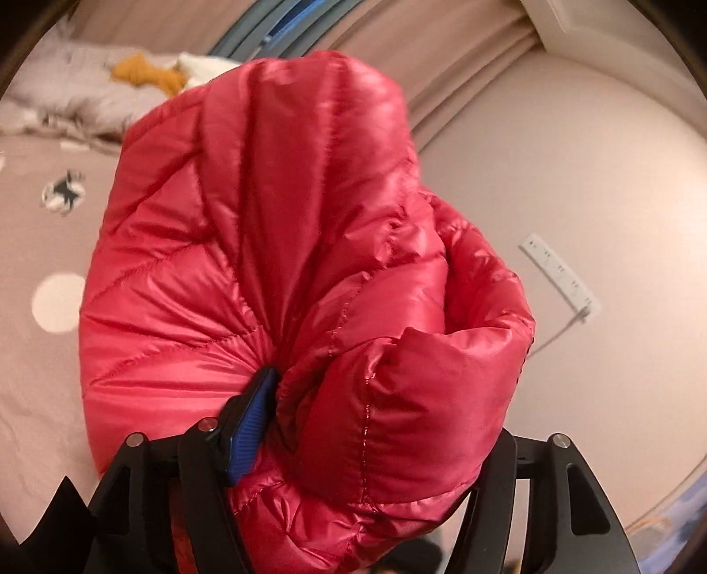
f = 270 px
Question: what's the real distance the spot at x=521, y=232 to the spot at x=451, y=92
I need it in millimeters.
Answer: approx 888 mm

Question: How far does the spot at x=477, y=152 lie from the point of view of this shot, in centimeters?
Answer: It's 106.7 cm away.

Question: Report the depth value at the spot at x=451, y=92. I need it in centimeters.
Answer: Maybe 106.4 cm.

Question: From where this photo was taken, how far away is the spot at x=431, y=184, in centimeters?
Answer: The spot at x=431, y=184 sits about 122.5 cm away.

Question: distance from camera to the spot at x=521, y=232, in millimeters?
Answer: Looks like 880 mm.

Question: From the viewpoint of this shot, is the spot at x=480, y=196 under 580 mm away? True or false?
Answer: False

